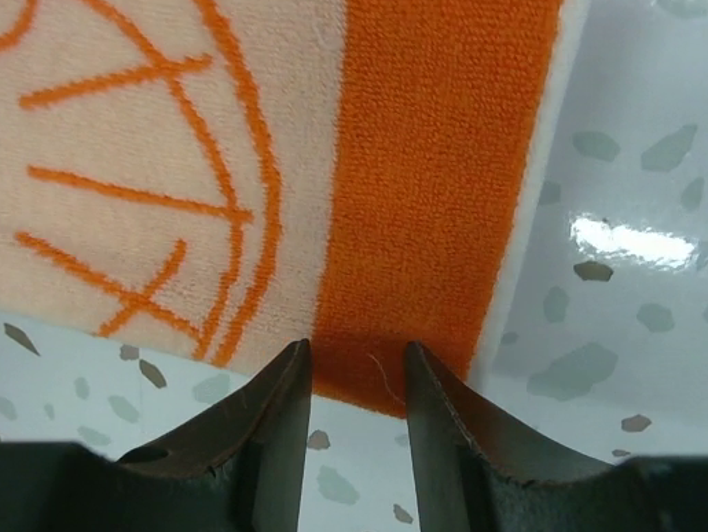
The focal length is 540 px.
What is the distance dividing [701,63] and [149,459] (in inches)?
5.61

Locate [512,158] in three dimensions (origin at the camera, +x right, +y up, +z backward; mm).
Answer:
(40, 27, -137)

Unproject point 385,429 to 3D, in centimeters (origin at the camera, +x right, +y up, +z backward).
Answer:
(1.1, -5.9, -19.1)

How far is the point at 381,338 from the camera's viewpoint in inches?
6.45

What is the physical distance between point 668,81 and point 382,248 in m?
0.081

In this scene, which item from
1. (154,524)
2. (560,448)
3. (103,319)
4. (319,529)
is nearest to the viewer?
(154,524)

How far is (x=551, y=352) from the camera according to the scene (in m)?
0.163

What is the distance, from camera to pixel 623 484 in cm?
3.3

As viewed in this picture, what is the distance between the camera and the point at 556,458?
2.78 inches

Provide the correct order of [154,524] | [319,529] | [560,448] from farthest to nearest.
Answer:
[319,529] → [560,448] → [154,524]

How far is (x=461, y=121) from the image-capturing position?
135 millimetres

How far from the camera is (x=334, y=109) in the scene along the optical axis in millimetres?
141

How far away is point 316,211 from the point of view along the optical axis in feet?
0.502

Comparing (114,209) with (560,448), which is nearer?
(560,448)

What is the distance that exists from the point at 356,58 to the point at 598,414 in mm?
128

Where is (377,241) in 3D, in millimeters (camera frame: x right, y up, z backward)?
(7, 7, -151)

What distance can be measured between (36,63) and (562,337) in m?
0.172

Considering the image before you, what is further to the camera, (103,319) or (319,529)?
(319,529)

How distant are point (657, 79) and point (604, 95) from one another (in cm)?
1.2

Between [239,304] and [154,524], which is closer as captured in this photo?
[154,524]

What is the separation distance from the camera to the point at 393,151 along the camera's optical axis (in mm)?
142

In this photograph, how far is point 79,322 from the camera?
192 millimetres

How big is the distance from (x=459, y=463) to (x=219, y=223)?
113 millimetres
